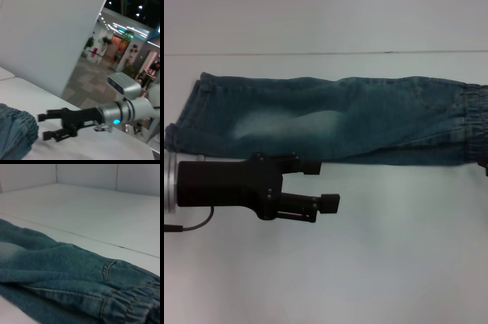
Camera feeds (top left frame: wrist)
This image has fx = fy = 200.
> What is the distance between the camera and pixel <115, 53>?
About 4915 millimetres.
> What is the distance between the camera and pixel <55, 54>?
About 841 millimetres.
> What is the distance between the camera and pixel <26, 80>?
About 885 millimetres.
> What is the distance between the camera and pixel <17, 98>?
About 662 millimetres.
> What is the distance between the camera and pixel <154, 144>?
About 2216 millimetres.
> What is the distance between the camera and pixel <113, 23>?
About 5025 millimetres.
